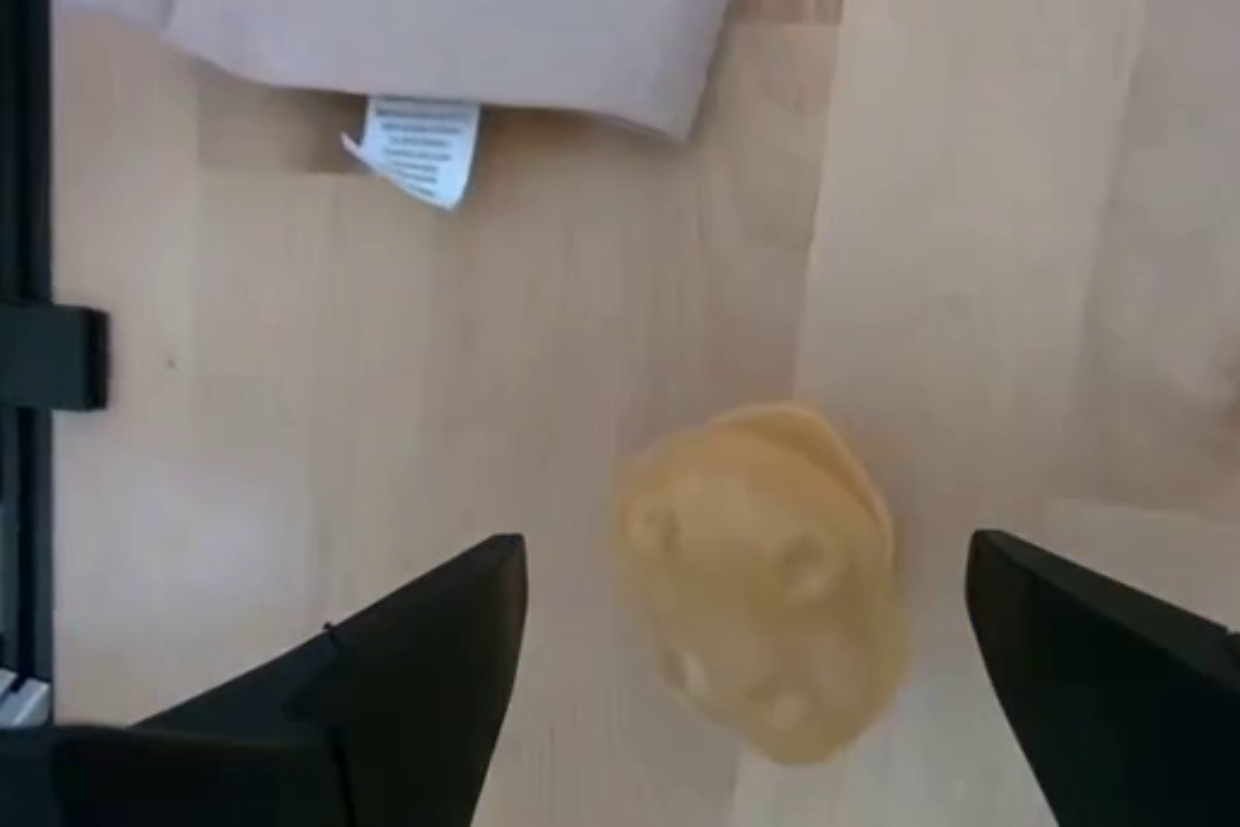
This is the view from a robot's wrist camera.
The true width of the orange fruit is 4.2 cm.
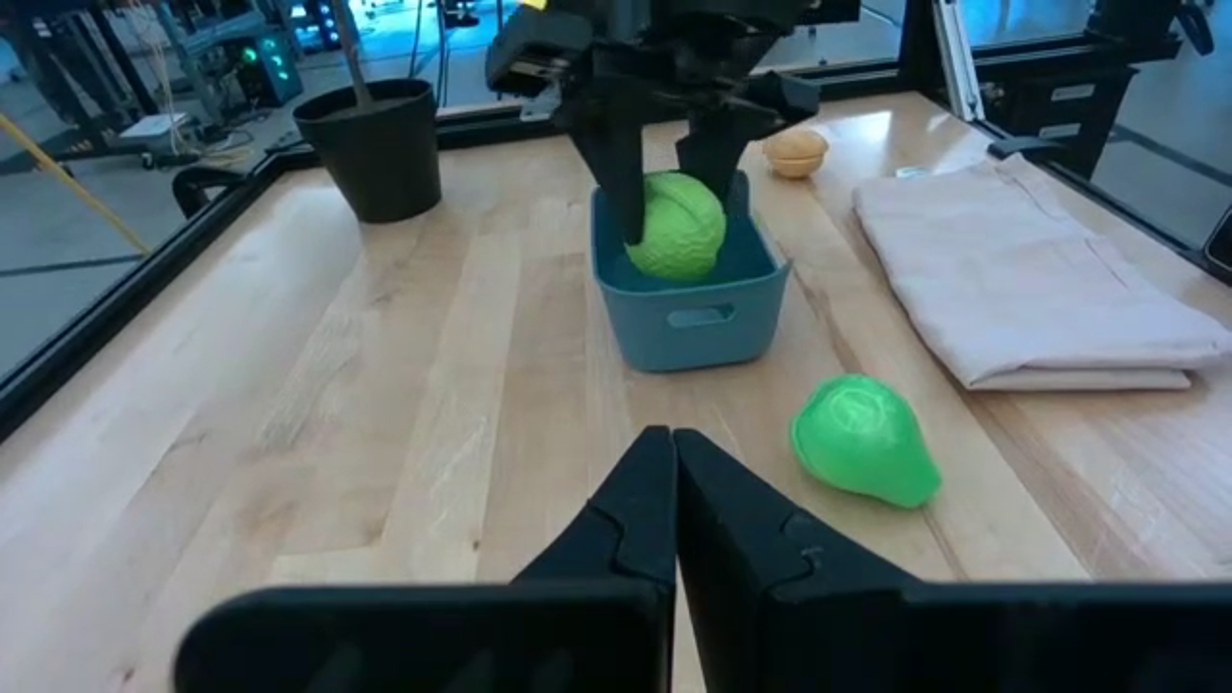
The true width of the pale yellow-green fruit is 4.1 cm.
